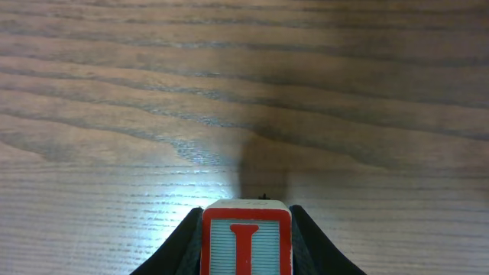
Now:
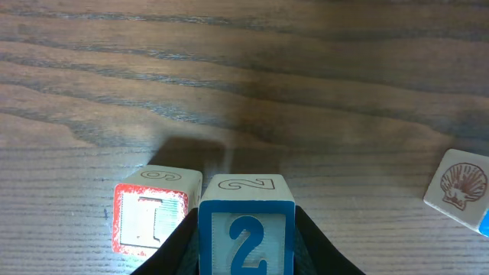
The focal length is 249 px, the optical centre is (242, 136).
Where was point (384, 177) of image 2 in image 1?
out of view
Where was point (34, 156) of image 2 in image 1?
[138, 173]
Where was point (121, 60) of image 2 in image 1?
[227, 85]
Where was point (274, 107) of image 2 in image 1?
[373, 130]
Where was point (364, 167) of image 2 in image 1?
[468, 192]
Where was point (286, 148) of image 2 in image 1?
[384, 170]
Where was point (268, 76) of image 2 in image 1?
[368, 101]
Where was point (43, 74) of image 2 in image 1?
[154, 97]
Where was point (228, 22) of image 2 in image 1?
[329, 50]
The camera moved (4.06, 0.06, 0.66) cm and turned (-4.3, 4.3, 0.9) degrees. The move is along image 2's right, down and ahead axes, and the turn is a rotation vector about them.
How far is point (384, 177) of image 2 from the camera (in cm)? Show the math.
Same point in image 1: out of view, so can't triangulate
Estimated depth ≈ 12.4 cm
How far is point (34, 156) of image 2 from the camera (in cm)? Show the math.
Same point in image 1: (138, 173)
Lens distortion: small
With the camera's turn undone = (138, 173) rotated by (4.3, -4.3, -0.9) degrees = (117, 157)
Parallax in x = 117 - 34 = 83 px
Pixels from centre = 117 - 242 = -125 px
Depth = (focal length × move right - pixels from centre × move ahead) / parallax = (249 × 4.06 - (-125) × 0.66) / 83 = (1010.94 - (-82.5)) / 83 = 1093.44 / 83 = 13.2 cm
